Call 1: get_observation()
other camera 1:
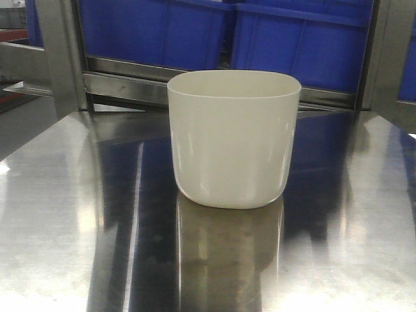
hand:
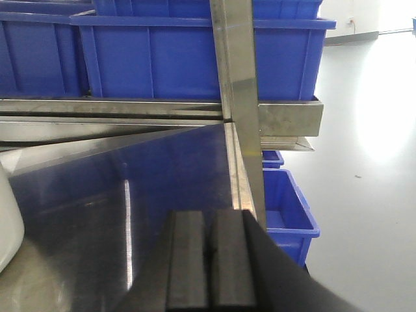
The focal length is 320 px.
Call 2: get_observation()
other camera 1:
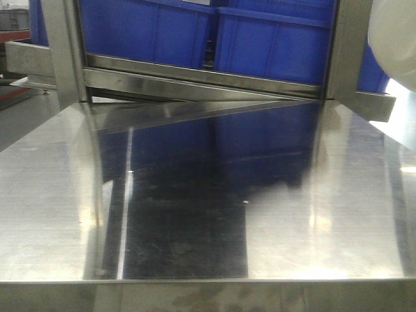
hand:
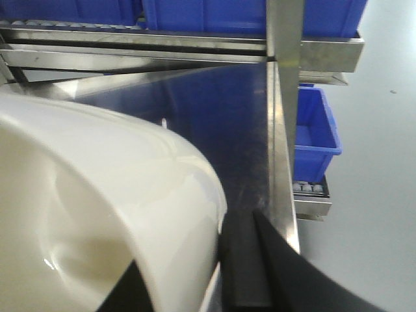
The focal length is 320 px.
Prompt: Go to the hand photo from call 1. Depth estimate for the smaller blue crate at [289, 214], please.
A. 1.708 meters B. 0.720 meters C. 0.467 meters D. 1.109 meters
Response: D.

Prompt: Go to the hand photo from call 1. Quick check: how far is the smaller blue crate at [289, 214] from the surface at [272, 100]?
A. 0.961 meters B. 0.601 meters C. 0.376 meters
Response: B.

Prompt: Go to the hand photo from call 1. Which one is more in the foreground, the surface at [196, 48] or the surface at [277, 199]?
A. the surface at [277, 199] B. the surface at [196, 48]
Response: B.

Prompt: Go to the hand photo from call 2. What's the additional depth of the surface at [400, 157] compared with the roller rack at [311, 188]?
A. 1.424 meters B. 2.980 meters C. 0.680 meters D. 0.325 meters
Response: D.

